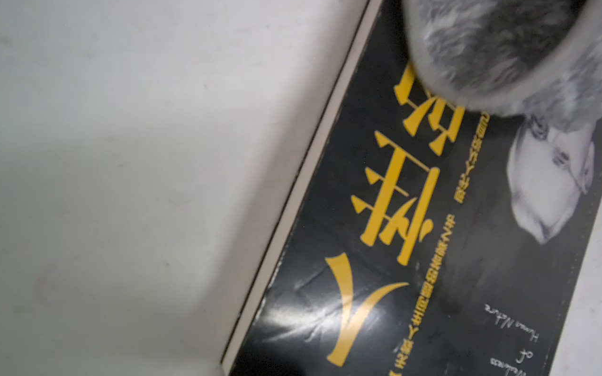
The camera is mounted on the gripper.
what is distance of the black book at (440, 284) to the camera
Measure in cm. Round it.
~11 cm
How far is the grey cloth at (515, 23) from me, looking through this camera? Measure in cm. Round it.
~11 cm
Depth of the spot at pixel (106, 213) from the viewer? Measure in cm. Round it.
~8 cm
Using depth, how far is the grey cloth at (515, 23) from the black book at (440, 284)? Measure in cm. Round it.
~8 cm
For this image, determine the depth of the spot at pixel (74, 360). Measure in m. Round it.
~0.08 m
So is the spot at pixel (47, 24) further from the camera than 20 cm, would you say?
no
